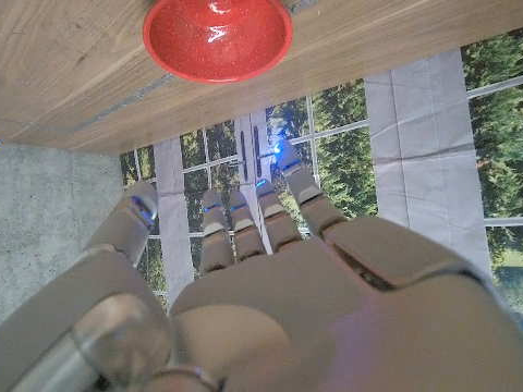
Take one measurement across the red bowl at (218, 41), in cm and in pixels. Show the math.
Physical span ≈ 15.7 cm
Opposite edges: (144, 41), (290, 41)
Apparent span = 290 - 144 = 146 px
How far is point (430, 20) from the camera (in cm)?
33.9
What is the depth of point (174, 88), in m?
0.483
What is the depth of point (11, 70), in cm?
38.4
